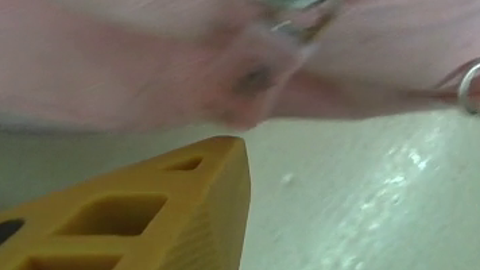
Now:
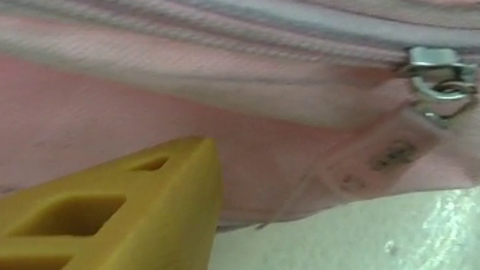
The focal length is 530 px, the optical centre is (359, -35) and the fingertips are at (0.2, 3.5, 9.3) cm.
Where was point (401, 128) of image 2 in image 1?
[256, 45]
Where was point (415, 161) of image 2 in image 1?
[277, 84]
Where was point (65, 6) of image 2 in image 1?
out of view
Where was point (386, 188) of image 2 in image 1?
[252, 115]
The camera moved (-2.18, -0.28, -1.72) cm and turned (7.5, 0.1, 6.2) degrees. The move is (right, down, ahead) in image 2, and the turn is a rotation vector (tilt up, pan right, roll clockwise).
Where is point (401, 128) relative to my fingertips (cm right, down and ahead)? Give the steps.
Match in image 1: (256, 45)
Lens distortion: small
Without the rotation = (256, 45) rotated by (-7.5, -0.1, -6.2) degrees = (265, 129)
Shift in x = 265 − 401 = -136 px
Pixels from centre = 265 − 359 = -94 px
Depth = (focal length × move right − pixels from centre × move ahead) / shift = (530 × (-2.18) − (-94) × (-1.72)) / (-136) = (-1155.4 − 161.68) / (-136) = -1317.08 / (-136) = 9.7 cm
Right of the camera = (x − centre x) × depth / focal length = (401 − 359) × 9.7 / 530 = 0.8 cm
Down from the camera = (y − centre y) × depth / focal length = (128 − (-35)) × 9.7 / 530 = 3.0 cm
From the fingertips = (right, down, depth) − fingertips = (0.8, 3.0, 9.7) − (0.2, 3.5, 9.3) = (0.6, -0.5, 0.4) cm
If I closed now, would that point be between the fingertips? maybe
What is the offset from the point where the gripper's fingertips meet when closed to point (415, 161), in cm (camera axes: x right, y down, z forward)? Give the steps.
Match in image 1: (277, 84)
Lens distortion: small
Without the rotation = (277, 84) rotated by (-7.5, -0.1, -6.2) degrees = (290, 168)
Shift in x = 290 − 415 = -125 px
Pixels from centre = 290 − 359 = -69 px
Depth = (focal length × move right − pixels from centre × move ahead) / shift = (530 × (-2.18) − (-69) × (-1.72)) / (-125) = (-1155.4 − 118.68) / (-125) = -1274.08 / (-125) = 10.2 cm
Right of the camera = (x − centre x) × depth / focal length = (415 − 359) × 10.2 / 530 = 1.1 cm
Down from the camera = (y − centre y) × depth / focal length = (161 − (-35)) × 10.2 / 530 = 3.8 cm
From the fingertips = (right, down, depth) − fingertips = (1.1, 3.8, 10.2) − (0.2, 3.5, 9.3) = (0.9, 0.3, 0.9) cm
If I closed now, would that point be between the fingertips? maybe
